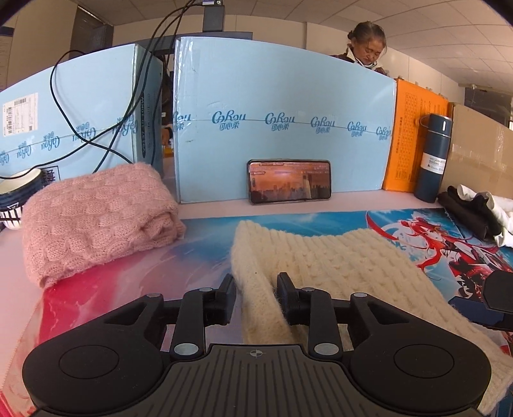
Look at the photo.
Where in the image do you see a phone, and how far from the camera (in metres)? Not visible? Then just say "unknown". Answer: (288, 181), 0.410 metres
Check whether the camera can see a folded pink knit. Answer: Yes.
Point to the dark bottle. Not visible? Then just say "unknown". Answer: (433, 157)
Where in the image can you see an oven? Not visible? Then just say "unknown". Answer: unknown
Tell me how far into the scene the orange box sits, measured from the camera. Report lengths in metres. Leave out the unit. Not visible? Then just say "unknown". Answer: 0.482
